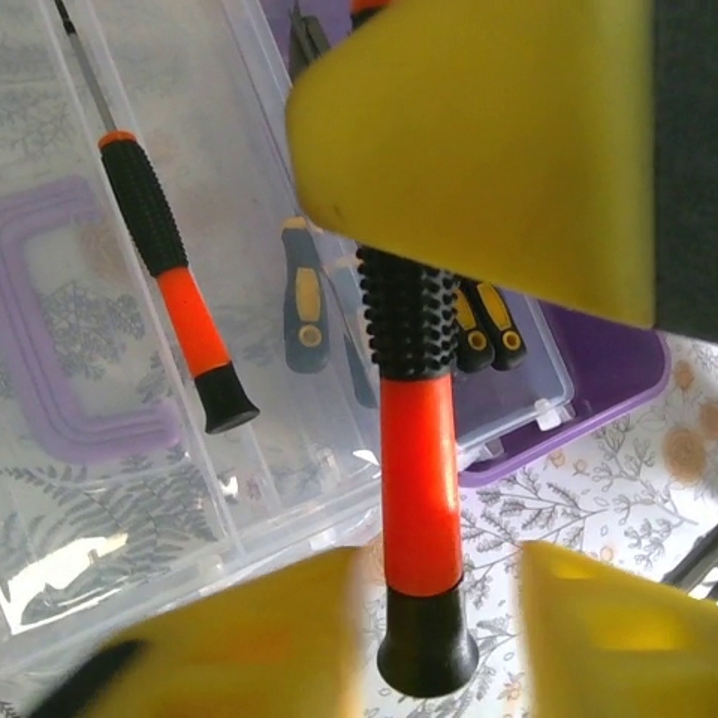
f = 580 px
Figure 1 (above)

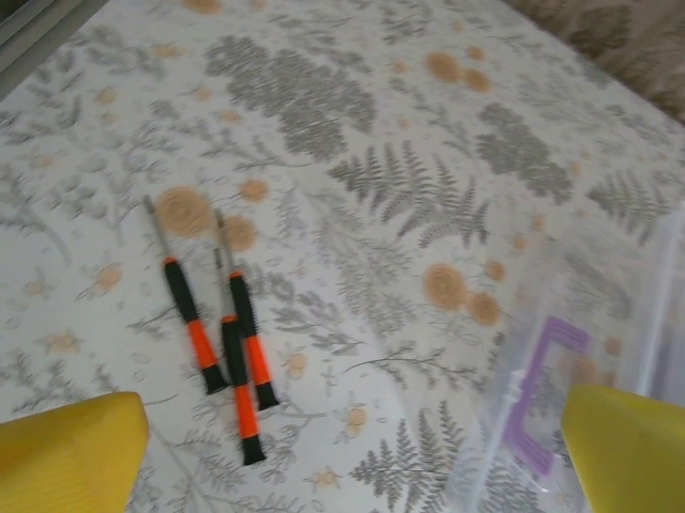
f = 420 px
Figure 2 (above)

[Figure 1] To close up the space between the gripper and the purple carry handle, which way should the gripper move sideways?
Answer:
left
